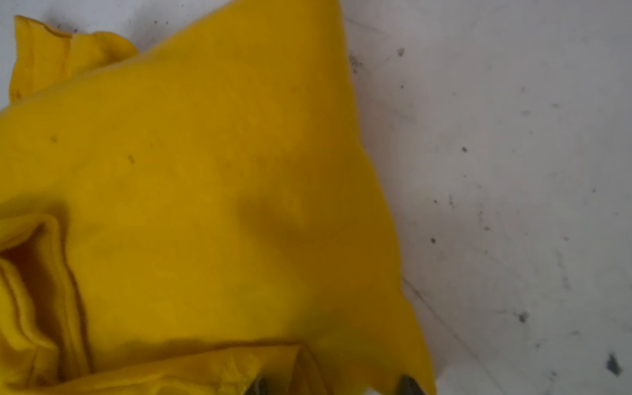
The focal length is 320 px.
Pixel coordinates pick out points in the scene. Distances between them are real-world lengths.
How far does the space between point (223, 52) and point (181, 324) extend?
72 mm

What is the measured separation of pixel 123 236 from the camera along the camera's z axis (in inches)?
3.90

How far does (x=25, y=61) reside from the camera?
185 mm

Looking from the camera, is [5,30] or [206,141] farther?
[5,30]

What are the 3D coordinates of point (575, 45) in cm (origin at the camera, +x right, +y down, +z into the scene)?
(7.9, -4.3, 9.5)

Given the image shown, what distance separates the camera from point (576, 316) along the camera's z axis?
9.1cm

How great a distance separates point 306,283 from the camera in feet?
0.275

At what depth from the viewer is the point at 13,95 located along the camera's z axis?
0.189 m

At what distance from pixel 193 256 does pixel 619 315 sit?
0.410 feet

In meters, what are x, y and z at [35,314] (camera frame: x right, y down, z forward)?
(-0.087, 0.034, 0.102)

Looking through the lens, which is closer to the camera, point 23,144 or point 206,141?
point 206,141

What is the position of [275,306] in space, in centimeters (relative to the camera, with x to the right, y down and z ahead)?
(-1.1, 2.8, 8.5)

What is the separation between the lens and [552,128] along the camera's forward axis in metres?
0.096

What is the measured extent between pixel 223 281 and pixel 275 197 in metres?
0.026

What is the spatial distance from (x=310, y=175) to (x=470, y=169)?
0.057m

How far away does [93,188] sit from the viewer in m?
0.103

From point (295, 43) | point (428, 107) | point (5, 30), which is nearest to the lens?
point (295, 43)

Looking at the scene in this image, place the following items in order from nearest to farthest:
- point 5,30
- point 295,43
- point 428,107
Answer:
point 295,43 < point 428,107 < point 5,30

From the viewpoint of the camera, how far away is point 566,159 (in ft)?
0.310

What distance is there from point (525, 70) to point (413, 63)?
0.118 ft

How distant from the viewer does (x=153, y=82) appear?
9.3 centimetres

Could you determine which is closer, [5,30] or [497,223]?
[497,223]

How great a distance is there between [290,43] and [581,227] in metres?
0.099
